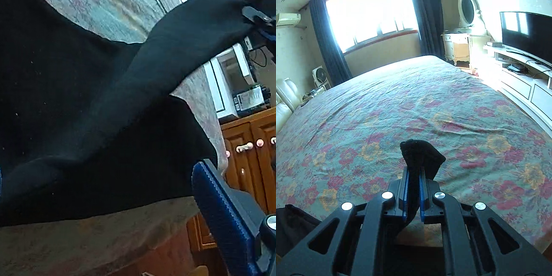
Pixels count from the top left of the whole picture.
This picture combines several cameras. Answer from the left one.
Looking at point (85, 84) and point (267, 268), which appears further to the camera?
point (85, 84)

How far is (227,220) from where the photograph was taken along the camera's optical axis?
9.1cm

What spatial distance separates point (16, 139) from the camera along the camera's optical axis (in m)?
0.18

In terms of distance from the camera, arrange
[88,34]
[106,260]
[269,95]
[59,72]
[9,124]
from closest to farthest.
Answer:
1. [9,124]
2. [59,72]
3. [88,34]
4. [106,260]
5. [269,95]

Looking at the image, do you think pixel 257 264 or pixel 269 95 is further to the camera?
pixel 269 95

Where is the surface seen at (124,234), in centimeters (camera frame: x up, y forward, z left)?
(-11.7, 34.2, 1.4)

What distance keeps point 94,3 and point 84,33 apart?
8.1 cm

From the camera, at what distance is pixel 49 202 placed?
194 millimetres

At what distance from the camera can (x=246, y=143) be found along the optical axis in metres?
1.43

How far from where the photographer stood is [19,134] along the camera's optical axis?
18.5cm

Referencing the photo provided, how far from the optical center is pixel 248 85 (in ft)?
5.42

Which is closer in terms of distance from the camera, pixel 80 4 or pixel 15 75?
pixel 15 75

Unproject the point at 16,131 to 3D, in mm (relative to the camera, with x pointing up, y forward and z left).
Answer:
(3, 183, 81)

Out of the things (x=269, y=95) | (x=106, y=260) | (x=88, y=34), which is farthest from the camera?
(x=269, y=95)

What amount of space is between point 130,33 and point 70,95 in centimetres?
20.3

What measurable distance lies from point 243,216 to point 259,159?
55.97 inches

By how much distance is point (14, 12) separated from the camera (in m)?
0.19

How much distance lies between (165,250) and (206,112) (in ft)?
2.95

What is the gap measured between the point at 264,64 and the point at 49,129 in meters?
1.86

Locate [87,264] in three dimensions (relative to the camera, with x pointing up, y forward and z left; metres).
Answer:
(-0.156, 0.327, 0.055)

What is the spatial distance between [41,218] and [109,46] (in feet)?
0.67

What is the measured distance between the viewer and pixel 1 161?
0.17m

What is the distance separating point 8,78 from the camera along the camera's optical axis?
7.20 inches
